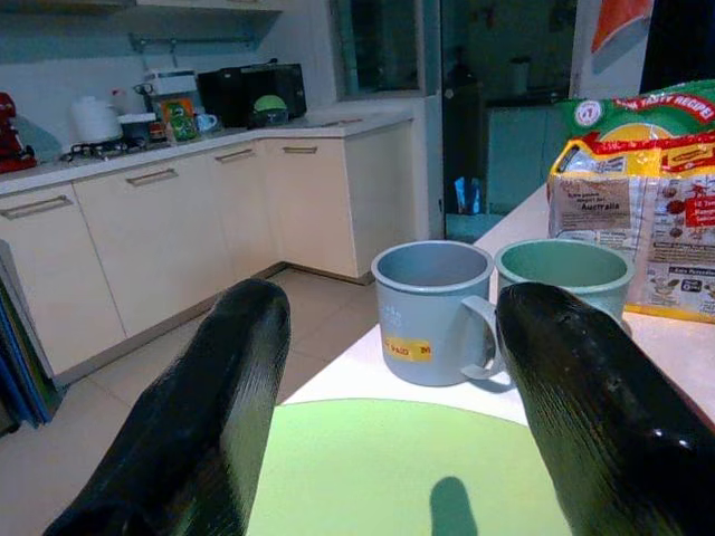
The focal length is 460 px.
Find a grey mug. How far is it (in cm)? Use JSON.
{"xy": [432, 310], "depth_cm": 28.4}
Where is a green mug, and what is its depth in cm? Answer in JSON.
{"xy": [566, 273], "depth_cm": 32.8}
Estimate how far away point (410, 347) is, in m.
0.30
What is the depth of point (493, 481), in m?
0.22
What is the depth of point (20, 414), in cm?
146.1
